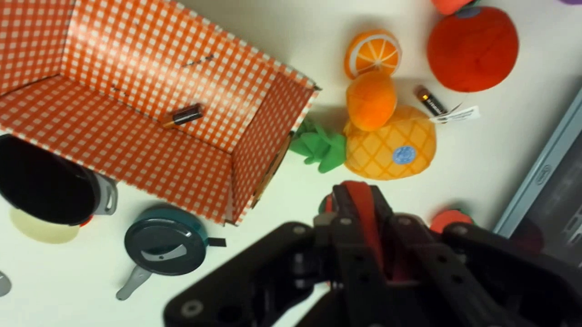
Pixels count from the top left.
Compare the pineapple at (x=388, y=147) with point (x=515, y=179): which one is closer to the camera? The pineapple at (x=388, y=147), I think.
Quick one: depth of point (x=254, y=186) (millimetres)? Roughly 343 millimetres.
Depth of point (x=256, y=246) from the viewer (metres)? Depth: 0.111 metres.
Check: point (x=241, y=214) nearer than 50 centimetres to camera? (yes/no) Yes
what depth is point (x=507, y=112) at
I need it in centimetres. 40.3 centimetres or so.
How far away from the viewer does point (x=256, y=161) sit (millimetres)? Looks like 355 millimetres.
